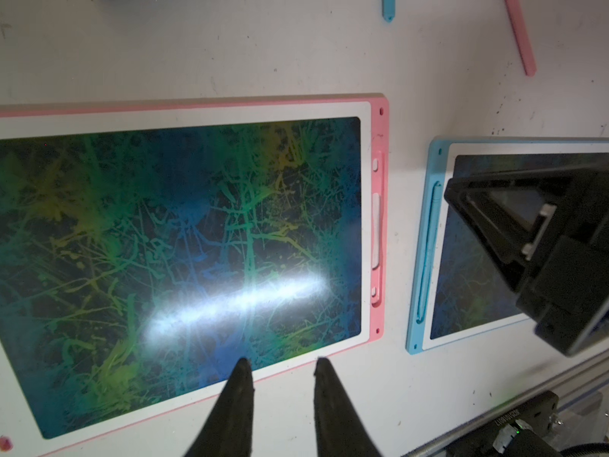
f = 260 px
Q: Is it the spot at pixel (295, 142) or the spot at pixel (363, 311) that's farther from the camera?
A. the spot at pixel (363, 311) B. the spot at pixel (295, 142)
A: A
Q: Depth check: which is nearer the camera, the spot at pixel (392, 107) or the spot at pixel (22, 243)?
A. the spot at pixel (22, 243) B. the spot at pixel (392, 107)
A: A
Q: Let me know the depth of the spot at pixel (82, 303).
A. 5.6 in B. 11.3 in
A: A
Q: Distance of the spot at pixel (89, 379) from the lens?
A. 10.8 in B. 6.0 in C. 19.6 in
A: B
Q: Would the spot at pixel (80, 419) be more than 2.5 in from the camera in this shot?
A. Yes B. No
A: A
Q: I want to know how far the spot at pixel (80, 419) is from the spot at pixel (22, 243).
A. 2.0 in B. 4.5 in C. 21.4 in D. 9.8 in
A: B
